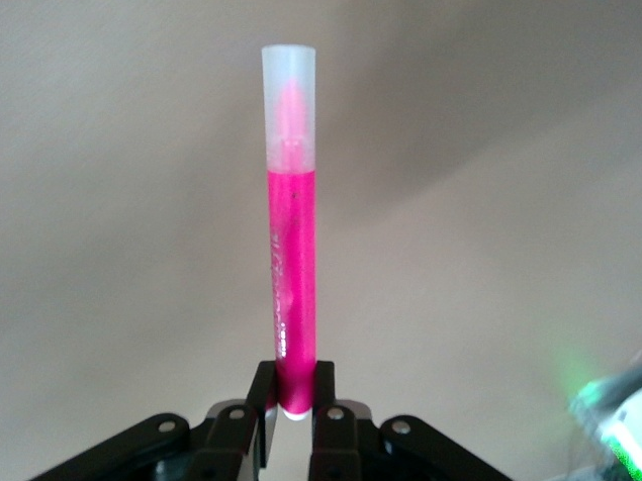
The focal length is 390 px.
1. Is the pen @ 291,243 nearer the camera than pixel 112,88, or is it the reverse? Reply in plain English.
The nearer to the camera, of the pen @ 291,243 and pixel 112,88, is the pen @ 291,243.
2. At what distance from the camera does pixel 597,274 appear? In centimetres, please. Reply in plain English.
In camera coordinates, pixel 597,274 has a depth of 32.6 centimetres.
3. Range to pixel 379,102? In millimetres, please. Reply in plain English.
The z-distance from the camera to pixel 379,102 is 222 millimetres.
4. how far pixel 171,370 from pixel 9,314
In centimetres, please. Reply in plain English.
In the real scene, pixel 171,370 and pixel 9,314 are separated by 13.2 centimetres, point to point.
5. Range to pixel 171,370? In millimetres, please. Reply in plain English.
The depth of pixel 171,370 is 356 millimetres.
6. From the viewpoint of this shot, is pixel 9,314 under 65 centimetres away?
Yes
